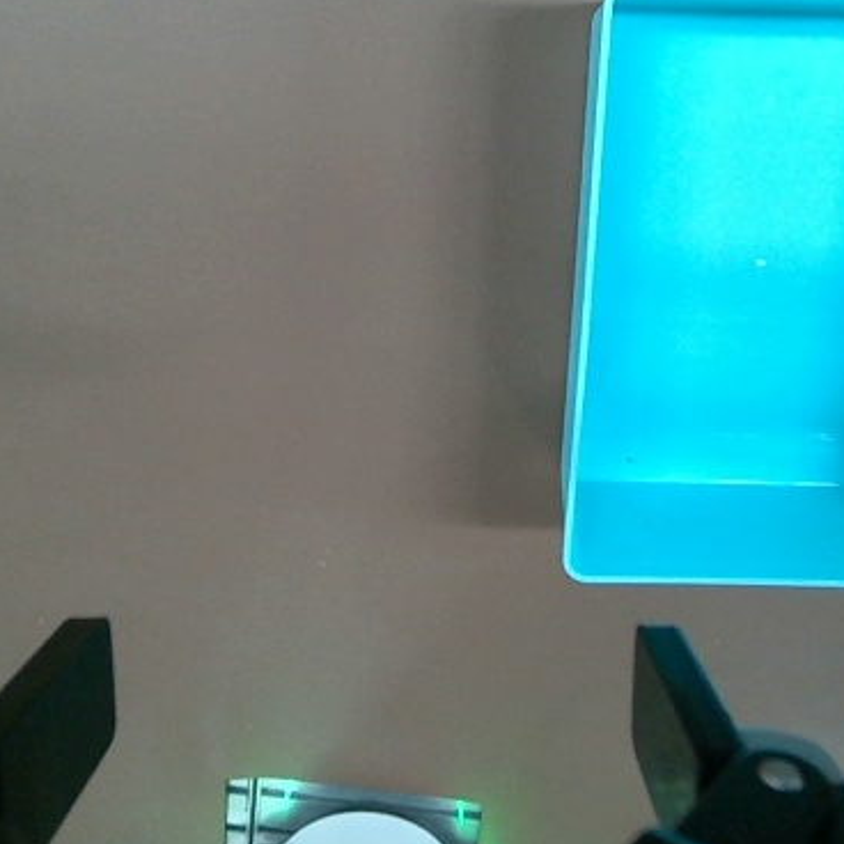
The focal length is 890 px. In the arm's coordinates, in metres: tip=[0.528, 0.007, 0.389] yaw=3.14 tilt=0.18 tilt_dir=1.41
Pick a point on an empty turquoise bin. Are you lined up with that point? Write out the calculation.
Empty turquoise bin: at (746, 535)
Going straight down, the gripper lands at: (435, 231)
Offset right in the image ≈ 0.185 m
Offset up in the image ≈ -0.174 m
Image right, in the arm's axes = (cos(yaw), sin(yaw)) = (cos(3.14), sin(3.14)) = (-1.000, 0.002)
Image up, in the arm's axes = (-sin(yaw), cos(yaw)) = (-0.002, -1.000)
Move = offset right × image right + offset up × image up = 0.185 × (-1.000, 0.002) + (-0.174) × (-0.002, -1.000) = (-0.185, 0.174) m
New position = tip + move = (0.528, 0.007) + (-0.185, 0.174) = (0.343, 0.181) m
Distance to move = √((-0.185)² + 0.174²) = 0.254 m
Lined up (within 0.02 m)? 0.254 ≥ 0.02, so no
